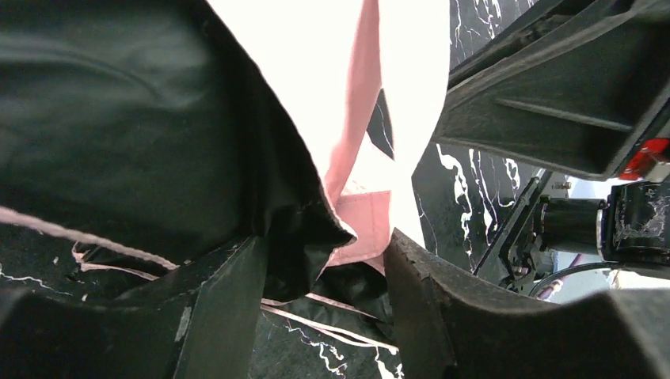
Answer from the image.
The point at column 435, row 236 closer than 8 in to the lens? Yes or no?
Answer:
no
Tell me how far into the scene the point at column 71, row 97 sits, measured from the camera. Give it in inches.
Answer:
4.2 in
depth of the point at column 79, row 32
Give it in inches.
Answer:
4.2 in
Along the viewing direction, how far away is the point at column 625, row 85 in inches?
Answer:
4.9 in
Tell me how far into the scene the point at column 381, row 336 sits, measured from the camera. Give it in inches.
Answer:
8.9 in
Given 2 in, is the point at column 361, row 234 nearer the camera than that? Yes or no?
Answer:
no
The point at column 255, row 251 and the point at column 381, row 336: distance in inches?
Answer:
5.4 in
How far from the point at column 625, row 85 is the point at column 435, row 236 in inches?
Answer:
6.5 in
